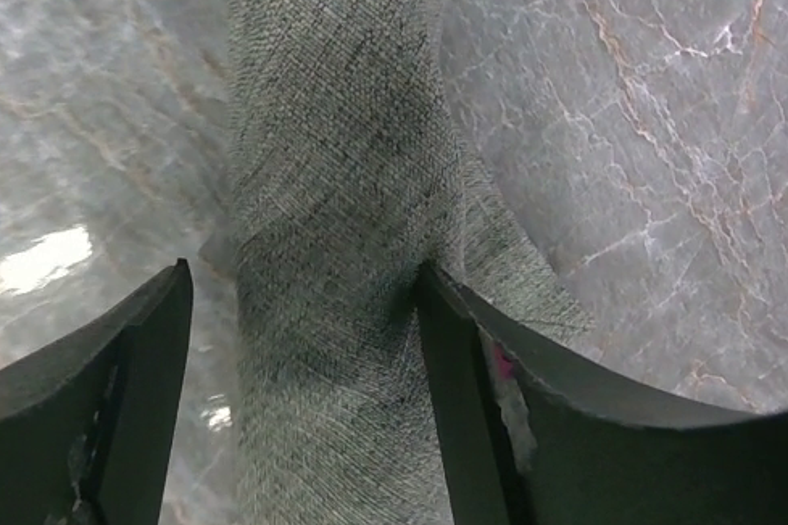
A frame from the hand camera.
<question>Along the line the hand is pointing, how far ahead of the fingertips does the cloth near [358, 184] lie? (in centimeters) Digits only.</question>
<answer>1.5</answer>
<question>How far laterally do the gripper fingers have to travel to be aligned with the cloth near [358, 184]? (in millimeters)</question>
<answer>13 right</answer>
